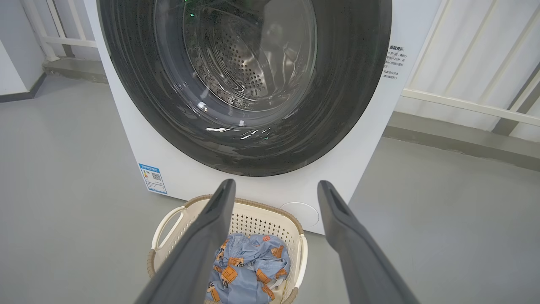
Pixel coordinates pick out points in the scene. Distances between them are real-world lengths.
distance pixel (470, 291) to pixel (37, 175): 129.5 centimetres.
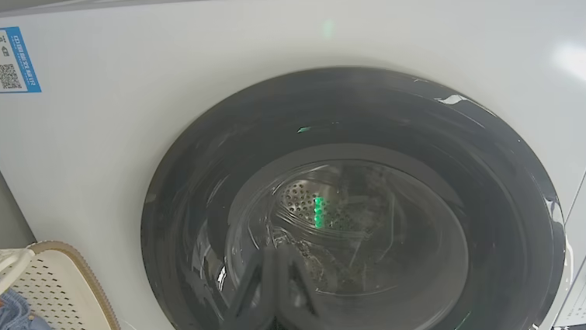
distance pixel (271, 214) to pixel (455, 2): 29.9 centimetres.
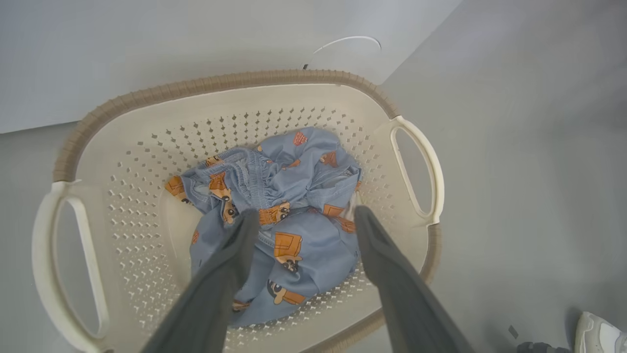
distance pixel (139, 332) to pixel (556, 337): 66.4 centimetres.
